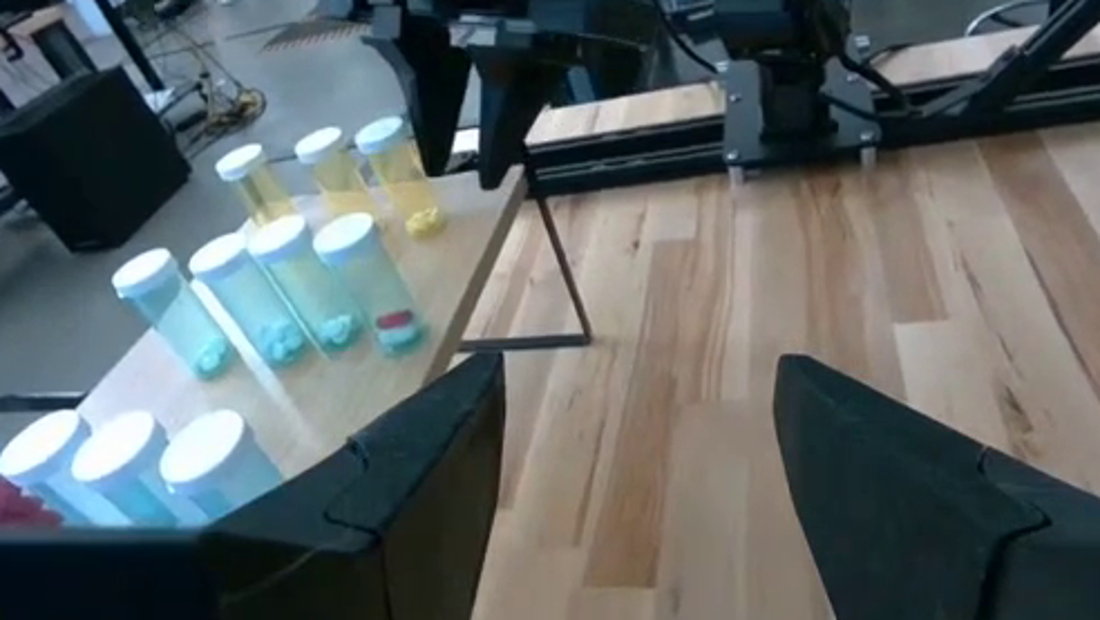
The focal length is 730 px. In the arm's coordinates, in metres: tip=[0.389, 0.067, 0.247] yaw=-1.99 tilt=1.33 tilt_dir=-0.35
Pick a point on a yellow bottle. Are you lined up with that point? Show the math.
Yellow bottle: pixel (383, 142)
Going straight down, the gripper lands: below the picture
Offset right in the picture ≈ -0.131 m
Offset up in the picture ≈ 0.255 m
Picture right, in the arm's axes = (cos(yaw), sin(yaw)) = (cos(-1.99), sin(-1.99)) = (-0.407, -0.913)
Picture up, in the arm's axes = (-sin(yaw), cos(yaw)) = (0.913, -0.407)
Move = offset right × picture right + offset up × picture up = -0.131 × (-0.407, -0.913) + 0.255 × (0.913, -0.407) = (0.286, 0.016) m
Goal = tip + move = (0.389, 0.067) + (0.286, 0.016) = (0.675, 0.083) m
Distance to move = √(0.286² + 0.016²) = 0.286 m
Lined up (within 0.02 m)? 0.286 ≥ 0.02, so no
